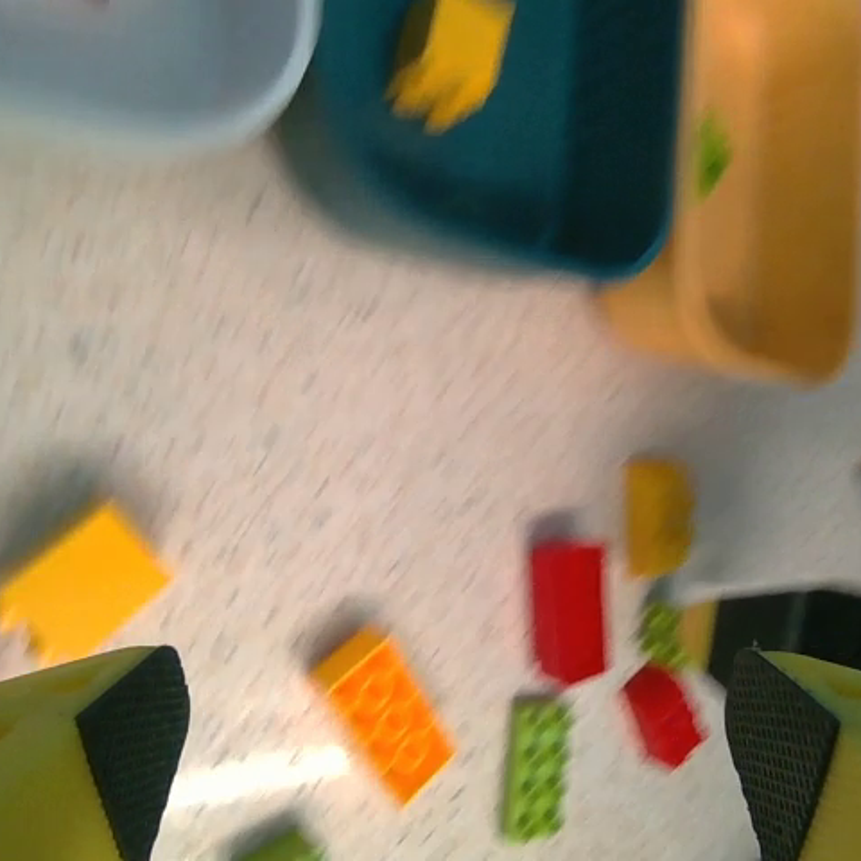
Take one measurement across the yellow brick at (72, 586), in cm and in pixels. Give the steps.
Actual size: about 3.1 cm
Edge pixels: (46, 551), (110, 636)
Apparent size = sqrt((110 - 46)^2 + (636 - 551)^2) = 106 px
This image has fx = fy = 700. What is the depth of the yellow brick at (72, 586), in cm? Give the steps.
Distance from the camera = focal length * actual size / apparent size = 700 * 3.1 / 106 = 20.5 cm
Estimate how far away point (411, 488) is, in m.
0.301
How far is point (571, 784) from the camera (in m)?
0.356
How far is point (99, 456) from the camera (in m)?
0.233
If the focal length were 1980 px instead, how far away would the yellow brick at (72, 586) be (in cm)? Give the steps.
Distance from the camera = focal length * actual size / apparent size = 1980 * 3.1 / 106 = 57.9 cm
